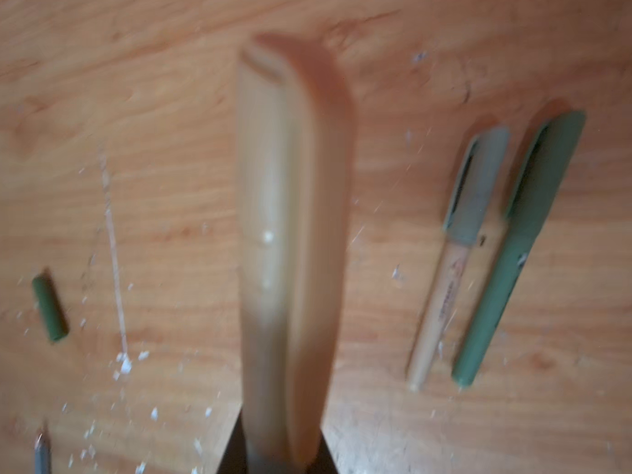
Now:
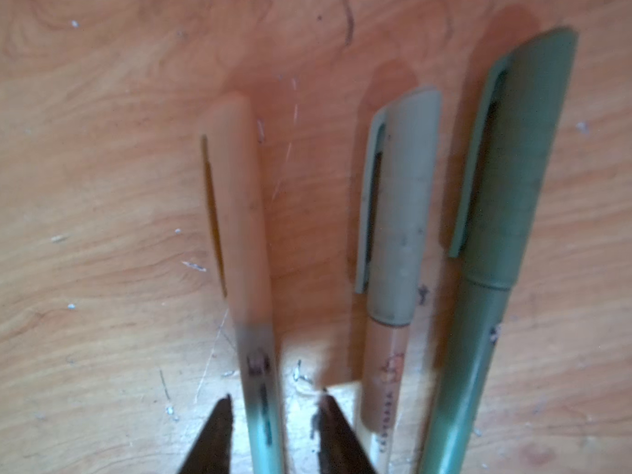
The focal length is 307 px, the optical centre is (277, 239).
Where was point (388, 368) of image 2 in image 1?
[452, 267]
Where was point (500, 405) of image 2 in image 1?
[521, 321]
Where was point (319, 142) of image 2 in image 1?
[439, 146]
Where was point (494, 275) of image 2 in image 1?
[525, 227]
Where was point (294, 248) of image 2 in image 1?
[411, 198]
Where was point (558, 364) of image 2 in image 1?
[563, 301]
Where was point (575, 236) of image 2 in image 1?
[583, 224]
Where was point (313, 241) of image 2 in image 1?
[423, 197]
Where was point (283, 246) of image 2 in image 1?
[405, 196]
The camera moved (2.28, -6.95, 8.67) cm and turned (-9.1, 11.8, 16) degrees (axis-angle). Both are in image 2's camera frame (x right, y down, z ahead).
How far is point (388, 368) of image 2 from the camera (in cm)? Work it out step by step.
Match in image 1: (452, 267)
Lens distortion: small, but non-square pixels can throw off triangulation
Depth by eye ≈ 9.1 cm
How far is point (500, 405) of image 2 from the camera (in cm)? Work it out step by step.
Match in image 1: (521, 321)
Lens distortion: small, but non-square pixels can throw off triangulation
Depth by eye ≈ 9.9 cm
